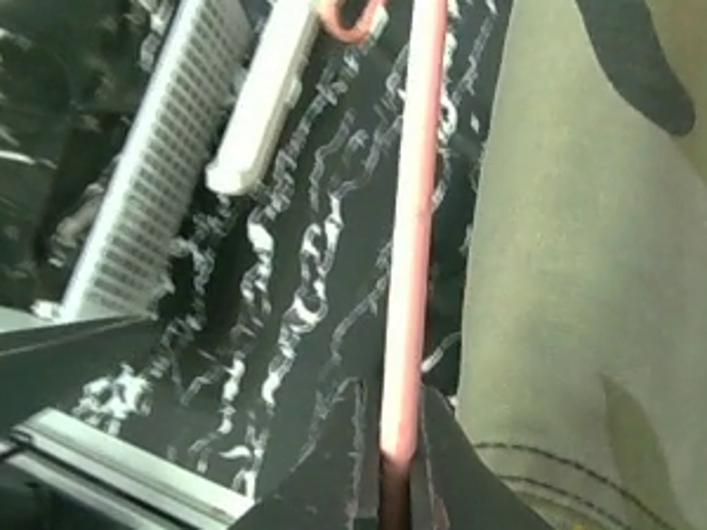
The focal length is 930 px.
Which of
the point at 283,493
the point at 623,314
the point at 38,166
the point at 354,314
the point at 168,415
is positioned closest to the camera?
the point at 283,493

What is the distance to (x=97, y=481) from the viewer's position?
69.3cm

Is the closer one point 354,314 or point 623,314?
point 623,314

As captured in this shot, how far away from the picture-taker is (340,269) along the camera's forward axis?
0.65 m

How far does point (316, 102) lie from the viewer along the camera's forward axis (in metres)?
0.71

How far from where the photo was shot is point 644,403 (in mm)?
191

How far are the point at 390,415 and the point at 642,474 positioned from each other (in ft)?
0.28

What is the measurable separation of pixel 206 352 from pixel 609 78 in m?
0.50

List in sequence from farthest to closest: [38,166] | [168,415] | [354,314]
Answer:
1. [38,166]
2. [168,415]
3. [354,314]

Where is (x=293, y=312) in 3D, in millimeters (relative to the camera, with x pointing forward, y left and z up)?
(654, 42, -33)

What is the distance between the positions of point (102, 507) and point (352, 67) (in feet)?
1.23

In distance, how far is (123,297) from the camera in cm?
67.7

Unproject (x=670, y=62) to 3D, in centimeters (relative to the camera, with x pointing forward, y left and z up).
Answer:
(23.3, -8.1, 5.2)

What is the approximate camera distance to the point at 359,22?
703mm

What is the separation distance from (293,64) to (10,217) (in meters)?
0.26

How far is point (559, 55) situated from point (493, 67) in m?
0.42

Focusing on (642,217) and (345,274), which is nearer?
(642,217)

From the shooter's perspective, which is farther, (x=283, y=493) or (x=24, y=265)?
(x=24, y=265)

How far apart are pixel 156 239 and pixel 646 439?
21.70 inches

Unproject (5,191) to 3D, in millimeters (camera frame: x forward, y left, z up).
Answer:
(754, 277, 58)

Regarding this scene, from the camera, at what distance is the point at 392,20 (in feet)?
2.29

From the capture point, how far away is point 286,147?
0.71 meters

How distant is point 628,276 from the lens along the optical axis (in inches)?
7.87
